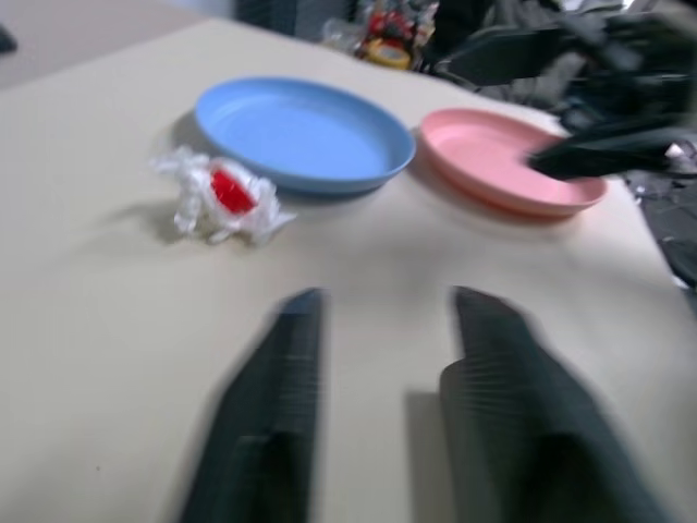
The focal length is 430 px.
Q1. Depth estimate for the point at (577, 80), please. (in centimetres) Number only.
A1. 24.8

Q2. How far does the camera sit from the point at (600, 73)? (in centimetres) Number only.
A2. 22.4

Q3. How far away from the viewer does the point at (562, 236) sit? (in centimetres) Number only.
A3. 37.7

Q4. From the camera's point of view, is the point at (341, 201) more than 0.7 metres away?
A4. no

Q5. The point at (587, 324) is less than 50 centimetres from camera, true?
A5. yes

